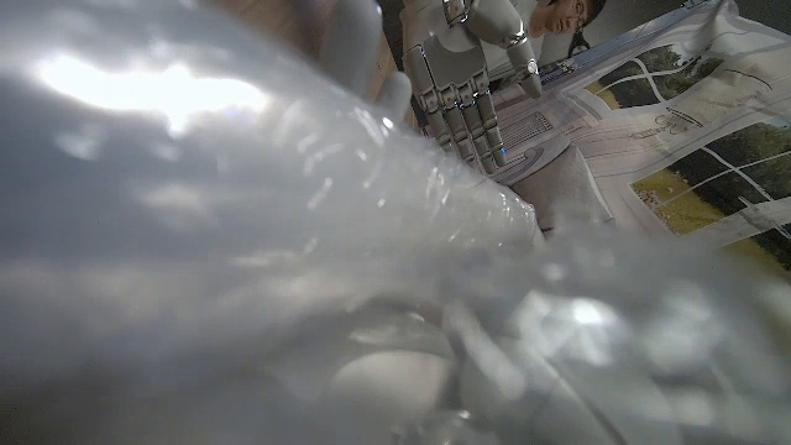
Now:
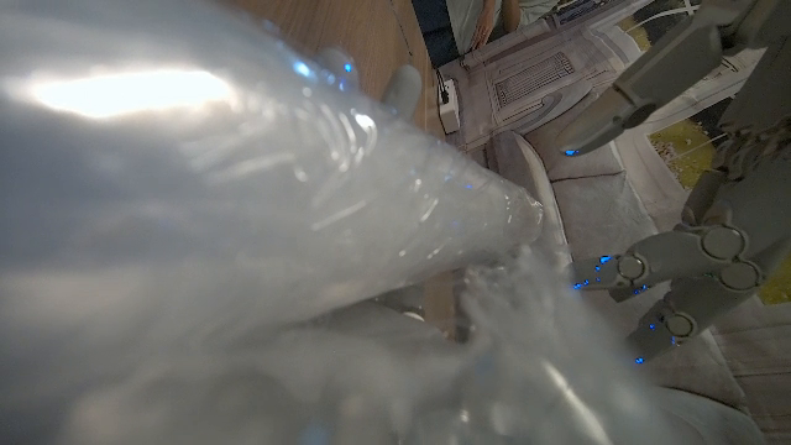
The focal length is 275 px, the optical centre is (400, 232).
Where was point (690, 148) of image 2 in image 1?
[673, 196]
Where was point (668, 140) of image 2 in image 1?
[650, 188]
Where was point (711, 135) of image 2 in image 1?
[690, 183]
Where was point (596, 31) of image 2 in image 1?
[567, 94]
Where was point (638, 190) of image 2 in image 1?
[630, 237]
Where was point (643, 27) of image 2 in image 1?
[609, 90]
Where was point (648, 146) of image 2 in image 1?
[632, 194]
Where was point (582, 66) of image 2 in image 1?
[559, 123]
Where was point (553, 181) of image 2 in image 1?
[544, 229]
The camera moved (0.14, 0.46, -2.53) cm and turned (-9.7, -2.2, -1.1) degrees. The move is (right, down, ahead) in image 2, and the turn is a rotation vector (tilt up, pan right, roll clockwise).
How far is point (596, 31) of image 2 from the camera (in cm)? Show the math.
In image 1: (567, 94)
Lens distortion: small, but non-square pixels can throw off triangulation
Depth by eye ≈ 73.7 cm
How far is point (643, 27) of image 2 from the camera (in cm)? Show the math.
In image 1: (609, 90)
Lens distortion: small, but non-square pixels can throw off triangulation
Depth by eye ≈ 66.3 cm
